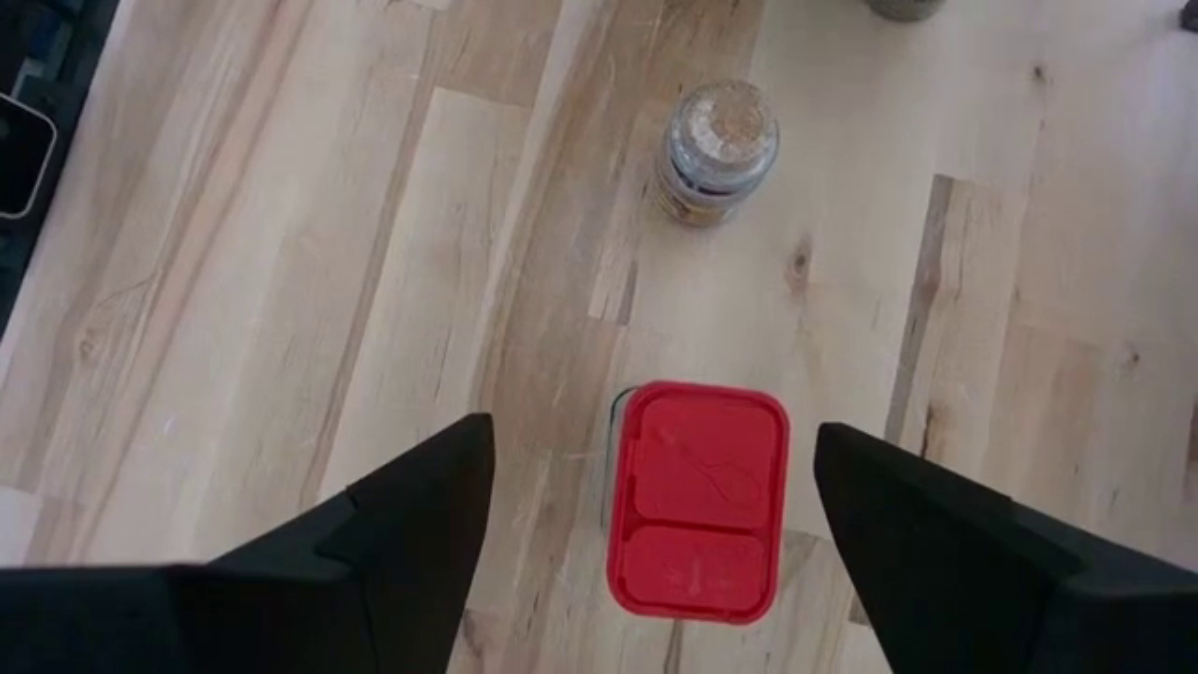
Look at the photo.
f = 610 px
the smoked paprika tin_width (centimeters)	4.9
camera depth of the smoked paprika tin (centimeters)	16.9
